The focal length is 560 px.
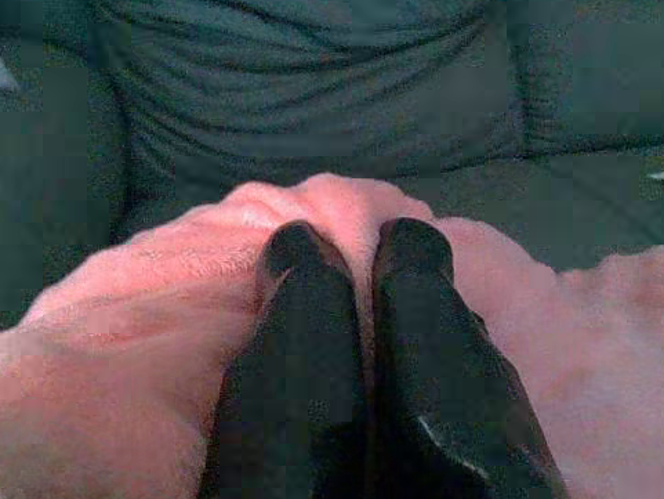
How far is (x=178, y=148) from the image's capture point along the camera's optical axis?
58.7 cm

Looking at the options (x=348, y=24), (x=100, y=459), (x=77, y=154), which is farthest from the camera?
(x=348, y=24)

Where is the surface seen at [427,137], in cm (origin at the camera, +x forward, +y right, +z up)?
(63.6, 10.9, 12.8)

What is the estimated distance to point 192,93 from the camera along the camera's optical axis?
0.568 metres

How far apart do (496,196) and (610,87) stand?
0.244m

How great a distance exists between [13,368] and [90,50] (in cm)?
63.5

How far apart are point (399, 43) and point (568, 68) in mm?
234

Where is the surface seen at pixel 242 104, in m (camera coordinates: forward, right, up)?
(0.572, -0.093, 0.150)

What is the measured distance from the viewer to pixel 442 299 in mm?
71

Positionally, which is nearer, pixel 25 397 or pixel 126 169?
pixel 25 397

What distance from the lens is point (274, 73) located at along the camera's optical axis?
22.47 inches

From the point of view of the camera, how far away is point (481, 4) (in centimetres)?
64.3

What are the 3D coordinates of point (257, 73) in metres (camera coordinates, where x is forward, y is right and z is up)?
(0.568, -0.076, 0.181)

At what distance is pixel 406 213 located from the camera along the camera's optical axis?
0.121m

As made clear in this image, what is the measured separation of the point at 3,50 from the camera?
53.1 cm

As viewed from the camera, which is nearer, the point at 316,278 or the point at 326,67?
the point at 316,278

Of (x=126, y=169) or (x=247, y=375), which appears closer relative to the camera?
(x=247, y=375)

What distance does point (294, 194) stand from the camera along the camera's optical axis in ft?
0.401

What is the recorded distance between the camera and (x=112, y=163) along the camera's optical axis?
1.787 feet

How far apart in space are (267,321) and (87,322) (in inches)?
1.11

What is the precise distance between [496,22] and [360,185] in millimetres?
647

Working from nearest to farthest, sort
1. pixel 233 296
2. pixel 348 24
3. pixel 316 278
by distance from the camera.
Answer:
1. pixel 316 278
2. pixel 233 296
3. pixel 348 24

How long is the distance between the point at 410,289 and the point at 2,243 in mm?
344
